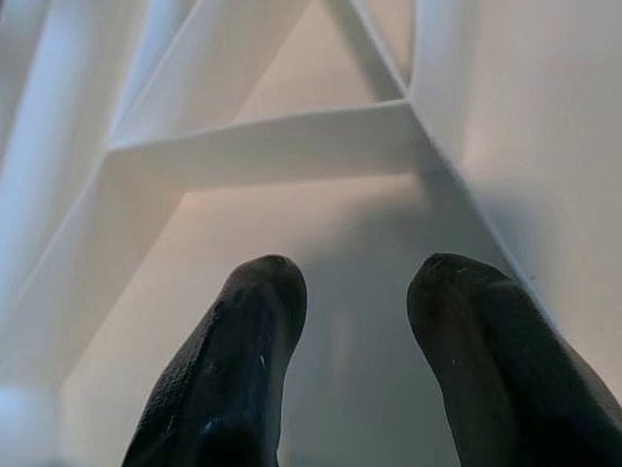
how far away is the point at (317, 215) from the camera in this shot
About 5.7 inches

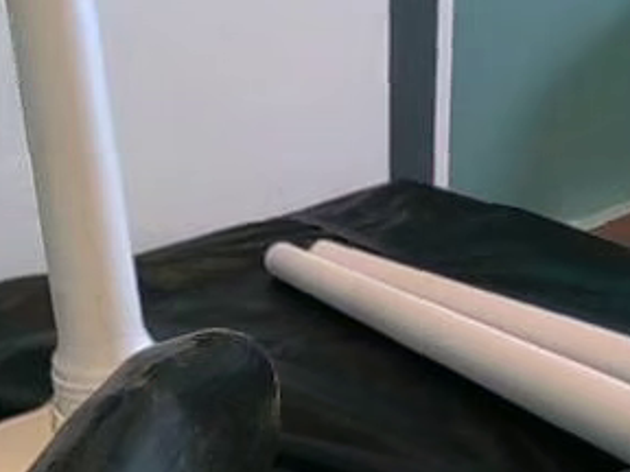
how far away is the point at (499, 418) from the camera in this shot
About 17.5 inches

